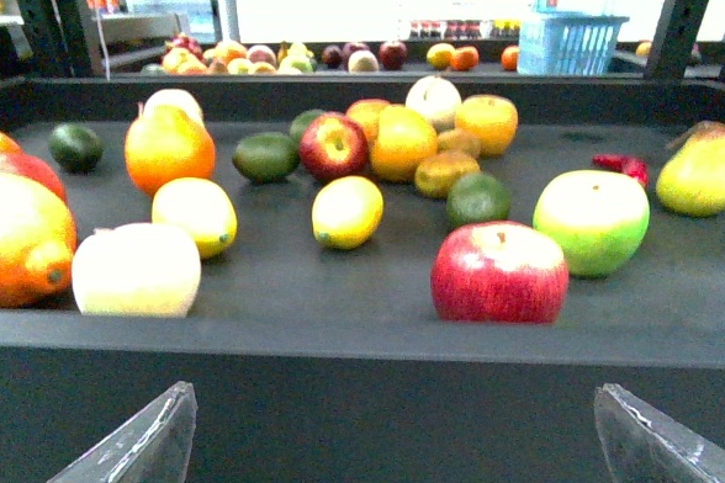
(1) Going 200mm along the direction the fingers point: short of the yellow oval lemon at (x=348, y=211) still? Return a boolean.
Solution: True
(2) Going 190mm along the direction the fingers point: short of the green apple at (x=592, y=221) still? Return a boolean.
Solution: True
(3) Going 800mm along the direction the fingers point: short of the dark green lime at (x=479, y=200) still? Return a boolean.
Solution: False
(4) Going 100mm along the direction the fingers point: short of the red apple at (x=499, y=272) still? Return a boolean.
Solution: True
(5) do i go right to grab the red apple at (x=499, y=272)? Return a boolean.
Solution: True
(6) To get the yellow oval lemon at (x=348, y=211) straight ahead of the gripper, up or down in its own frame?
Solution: Move down.
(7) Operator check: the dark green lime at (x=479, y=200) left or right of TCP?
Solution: My answer: right.
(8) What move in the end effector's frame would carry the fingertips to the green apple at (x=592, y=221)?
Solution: The fingertips will meet the green apple at (x=592, y=221) after a gripper-frame move of 168mm to the right, 65mm down and 262mm forward.
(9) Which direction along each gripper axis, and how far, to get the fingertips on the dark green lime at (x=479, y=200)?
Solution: Move the gripper 109mm to the right, 84mm down and 360mm forward.
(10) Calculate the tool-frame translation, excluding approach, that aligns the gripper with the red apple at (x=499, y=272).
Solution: To line the gripper up with the red apple at (x=499, y=272) in its own frame, it should move 75mm to the right and 59mm down.
